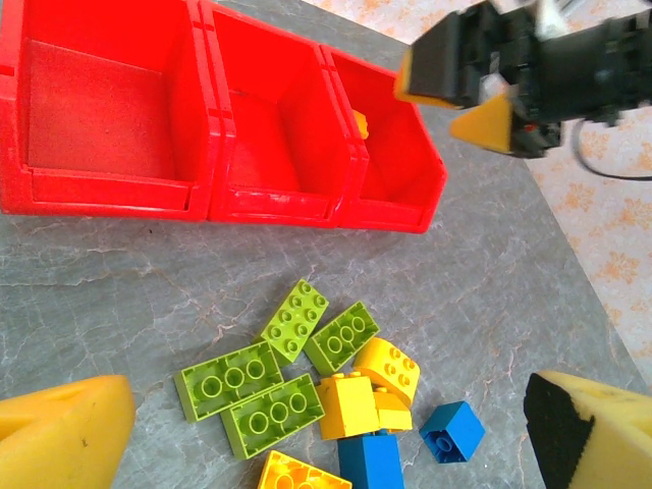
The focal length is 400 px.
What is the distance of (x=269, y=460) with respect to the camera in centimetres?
24.6

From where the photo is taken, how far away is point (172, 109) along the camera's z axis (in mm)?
339

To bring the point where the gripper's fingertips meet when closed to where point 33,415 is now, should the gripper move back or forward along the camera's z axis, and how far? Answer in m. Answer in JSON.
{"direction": "back", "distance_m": 0.021}

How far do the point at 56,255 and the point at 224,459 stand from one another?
6.68 inches

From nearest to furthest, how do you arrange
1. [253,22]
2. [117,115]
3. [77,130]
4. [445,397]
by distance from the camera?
[77,130], [117,115], [253,22], [445,397]

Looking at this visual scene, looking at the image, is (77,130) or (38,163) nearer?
(38,163)

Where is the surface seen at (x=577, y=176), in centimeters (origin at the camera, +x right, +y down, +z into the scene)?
(47.2, -12.7, 73.2)

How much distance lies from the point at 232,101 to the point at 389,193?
7.80 inches

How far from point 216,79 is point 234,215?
9.9cm

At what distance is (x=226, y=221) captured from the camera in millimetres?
304

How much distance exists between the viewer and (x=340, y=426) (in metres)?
0.28

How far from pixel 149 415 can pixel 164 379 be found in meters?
0.02

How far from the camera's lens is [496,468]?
37.4cm

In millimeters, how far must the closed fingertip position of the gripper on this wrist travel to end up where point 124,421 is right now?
48

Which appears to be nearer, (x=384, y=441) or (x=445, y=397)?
(x=384, y=441)

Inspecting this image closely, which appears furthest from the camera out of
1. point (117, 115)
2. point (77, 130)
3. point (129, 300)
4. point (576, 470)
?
point (117, 115)

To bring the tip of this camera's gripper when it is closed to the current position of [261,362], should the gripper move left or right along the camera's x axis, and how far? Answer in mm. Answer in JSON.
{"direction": "left", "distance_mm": 42}

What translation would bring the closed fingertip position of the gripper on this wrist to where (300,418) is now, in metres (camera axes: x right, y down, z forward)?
(-0.016, 0.086, 0.187)

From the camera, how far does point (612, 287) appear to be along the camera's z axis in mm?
679

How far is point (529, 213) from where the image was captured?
66.6 centimetres

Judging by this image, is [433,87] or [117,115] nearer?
[433,87]

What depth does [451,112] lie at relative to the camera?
2.236 feet

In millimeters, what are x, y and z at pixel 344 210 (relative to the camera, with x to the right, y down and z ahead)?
(21, -31, 356)

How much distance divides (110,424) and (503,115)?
36.8 centimetres

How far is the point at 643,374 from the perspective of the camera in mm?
638

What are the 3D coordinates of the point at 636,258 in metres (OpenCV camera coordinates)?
(0.520, 0.021, 0.654)

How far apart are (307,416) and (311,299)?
88mm
